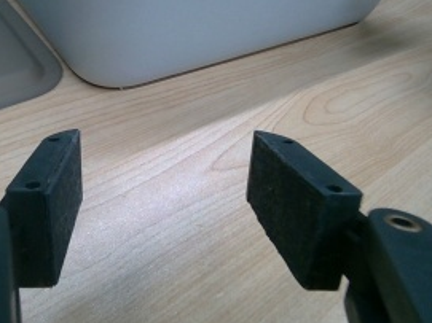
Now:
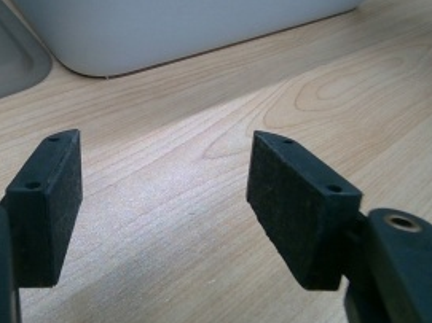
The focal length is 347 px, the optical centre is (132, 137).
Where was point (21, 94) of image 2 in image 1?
[32, 102]
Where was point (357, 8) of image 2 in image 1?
[365, 22]
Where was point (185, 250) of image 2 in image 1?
[194, 262]
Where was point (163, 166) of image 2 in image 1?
[172, 177]
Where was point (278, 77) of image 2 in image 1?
[286, 89]
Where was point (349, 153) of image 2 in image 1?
[358, 168]
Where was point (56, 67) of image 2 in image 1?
[67, 76]
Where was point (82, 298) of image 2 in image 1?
[90, 308]
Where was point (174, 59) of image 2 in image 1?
[183, 70]
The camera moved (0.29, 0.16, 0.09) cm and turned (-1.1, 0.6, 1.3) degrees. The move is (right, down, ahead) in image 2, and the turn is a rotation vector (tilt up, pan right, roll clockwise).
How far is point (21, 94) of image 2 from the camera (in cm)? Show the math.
Same point in image 1: (32, 102)
Lens distortion: small
Without the rotation = (32, 102) rotated by (1.1, -0.6, -1.3) degrees = (27, 97)
Shift in x = 27 - 21 = 6 px, too small to triangulate
Depth ≈ 18.5 cm
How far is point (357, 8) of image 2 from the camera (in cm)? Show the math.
Same point in image 1: (365, 22)
Lens distortion: small
Without the rotation = (365, 22) rotated by (1.1, -0.6, -1.3) degrees = (359, 10)
Shift in x = 359 - 357 = 2 px, too small to triangulate
Depth ≈ 31.7 cm
